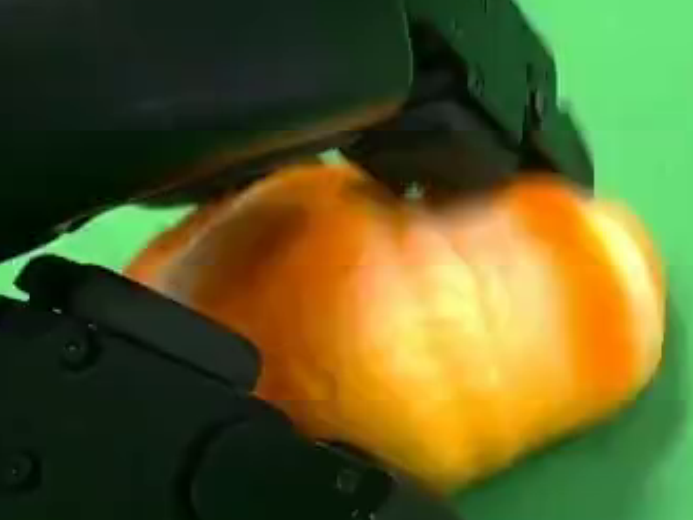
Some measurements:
### How far is pixel 104,493 away from pixel 546,476? (in cm)
~8.4 cm

### Pixel 253,506 and pixel 34,7: which of them is farther from the lens?
pixel 253,506

### For this image, determine the depth of pixel 546,476. (in cm)
~14.3 cm

### I need to know: is pixel 293,392 over 6 cm from the camera? Return a boolean.
true

### Length of the straight line joining pixel 34,7 and pixel 173,20? (in cm)
~1.1 cm

### Guess how far pixel 104,493 is from the lens. (in cm)
~8.7 cm

### Work out which of pixel 344,342 and pixel 173,20 is closer to the camera.
pixel 173,20

### Distance, pixel 293,392 to pixel 253,506? (in cm)
~3.1 cm

